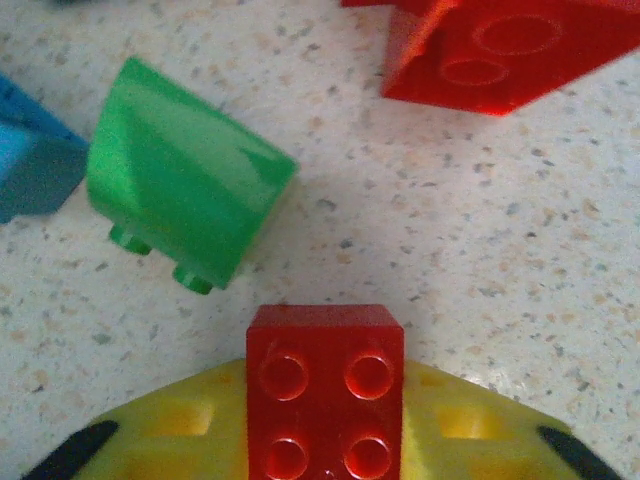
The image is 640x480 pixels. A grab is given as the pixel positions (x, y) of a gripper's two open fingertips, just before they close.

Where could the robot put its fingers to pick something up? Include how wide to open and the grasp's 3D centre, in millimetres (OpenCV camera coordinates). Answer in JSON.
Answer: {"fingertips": [[155, 24], [264, 347]], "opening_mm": 74, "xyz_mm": [-24, -11, 85]}

